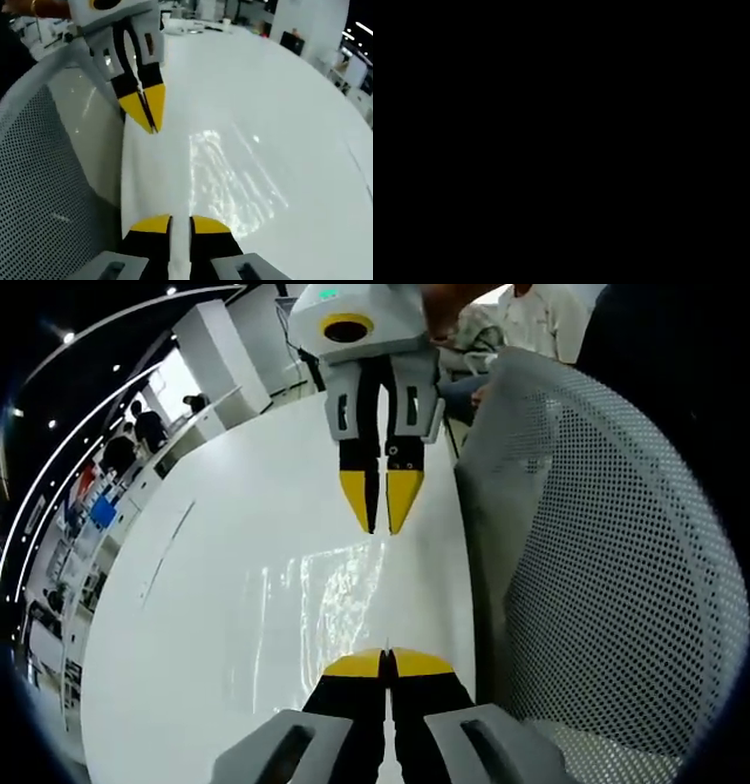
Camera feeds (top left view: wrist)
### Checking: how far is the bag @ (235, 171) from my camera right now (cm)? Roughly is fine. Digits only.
22

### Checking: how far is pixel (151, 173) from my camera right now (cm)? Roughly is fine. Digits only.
21

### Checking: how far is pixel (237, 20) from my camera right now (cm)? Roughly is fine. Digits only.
369

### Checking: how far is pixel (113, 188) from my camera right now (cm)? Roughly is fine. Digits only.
20

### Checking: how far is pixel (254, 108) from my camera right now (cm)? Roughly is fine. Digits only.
33

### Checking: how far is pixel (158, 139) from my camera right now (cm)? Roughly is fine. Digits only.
25

